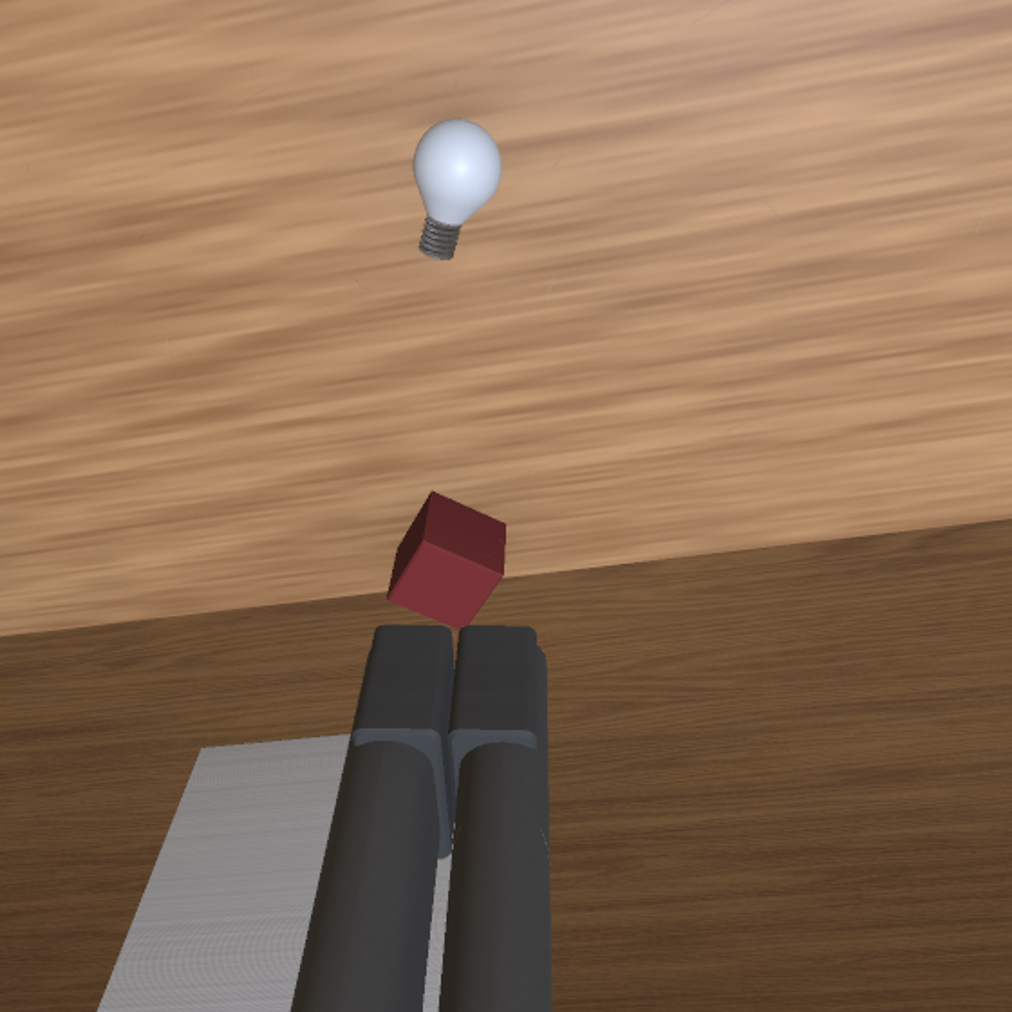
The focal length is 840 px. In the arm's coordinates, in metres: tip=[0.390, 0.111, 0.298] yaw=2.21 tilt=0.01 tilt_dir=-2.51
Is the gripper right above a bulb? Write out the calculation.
Bulb: pixel (454, 181)
Going straight down, the gripper lands at: (507, 191)
Gap right in the picture ≈ -0.017 m
Gap up in the picture ≈ 0.012 m
Picture right, in the arm's axes = (cos(yaw), sin(yaw)) = (cos(2.21), sin(2.21)) = (-0.597, 0.803)
Picture up, in the arm's axes = (-sin(yaw), cos(yaw)) = (-0.803, -0.597)
Move = gap right × picture right + gap up × picture up = -0.017 × (-0.597, 0.803) + 0.012 × (-0.803, -0.597) = (0.001, -0.021) m
Target = tip + move = (0.390, 0.111) + (0.001, -0.021) = (0.391, 0.090) m
Length of the move = √(0.001² + (-0.021)²) = 0.021 m
Lined up (within 0.02 m)? 0.021 ≥ 0.02, so no
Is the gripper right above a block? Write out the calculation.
Block: pixel (449, 561)
Going straight down, the gripper lands at: (507, 191)
Gap right in the picture ≈ -0.027 m
Gap up in the picture ≈ -0.148 m
Picture right, in the arm's axes = (cos(yaw), sin(yaw)) = (cos(2.21), sin(2.21)) = (-0.597, 0.803)
Picture up, in the arm's axes = (-sin(yaw), cos(yaw)) = (-0.803, -0.597)
Move = gap right × picture right + gap up × picture up = -0.027 × (-0.597, 0.803) + (-0.148) × (-0.803, -0.597) = (0.135, 0.067) m
Target = tip + move = (0.390, 0.111) + (0.135, 0.067) = (0.525, 0.178) m
Length of the move = √(0.135² + 0.067²) = 0.151 m
Lined up (within 0.02 m)? 0.151 ≥ 0.02, so no
